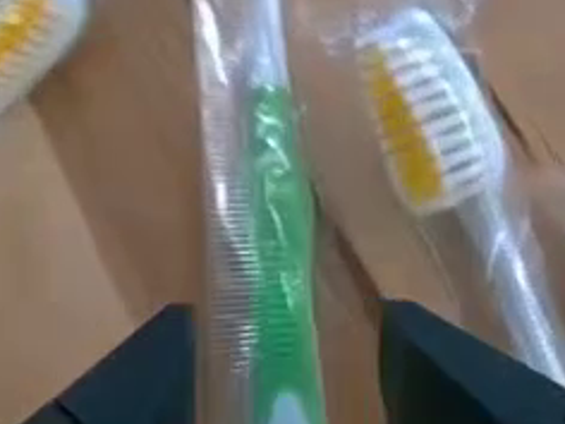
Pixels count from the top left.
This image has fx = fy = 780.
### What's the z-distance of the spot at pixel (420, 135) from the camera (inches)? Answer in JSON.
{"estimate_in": 4.5}

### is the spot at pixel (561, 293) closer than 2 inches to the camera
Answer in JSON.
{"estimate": false}

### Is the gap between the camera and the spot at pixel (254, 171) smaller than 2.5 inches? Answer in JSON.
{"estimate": false}

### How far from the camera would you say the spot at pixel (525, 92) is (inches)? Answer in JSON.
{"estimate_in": 4.7}

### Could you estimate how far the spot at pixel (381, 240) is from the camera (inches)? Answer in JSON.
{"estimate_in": 4.9}

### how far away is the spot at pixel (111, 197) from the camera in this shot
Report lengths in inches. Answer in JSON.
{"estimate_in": 5.4}

